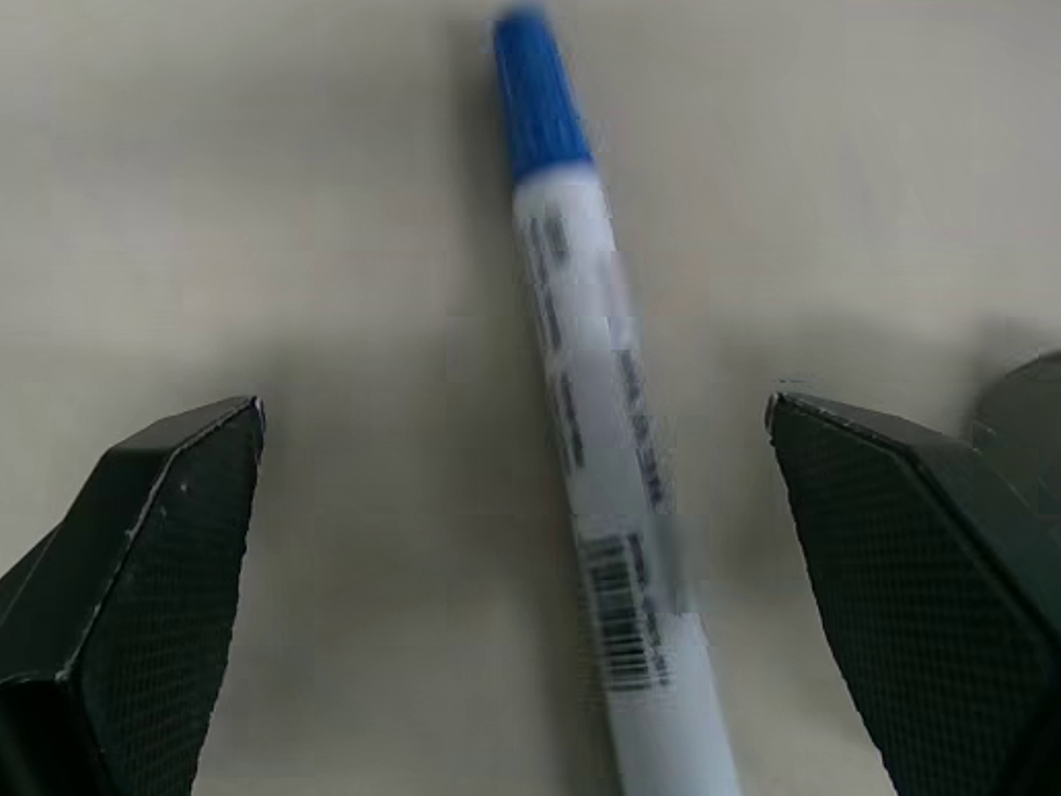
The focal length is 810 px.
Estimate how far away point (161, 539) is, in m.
0.070
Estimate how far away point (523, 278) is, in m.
0.129
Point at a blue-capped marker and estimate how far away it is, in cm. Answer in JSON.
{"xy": [667, 725], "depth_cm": 9.9}
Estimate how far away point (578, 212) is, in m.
0.116
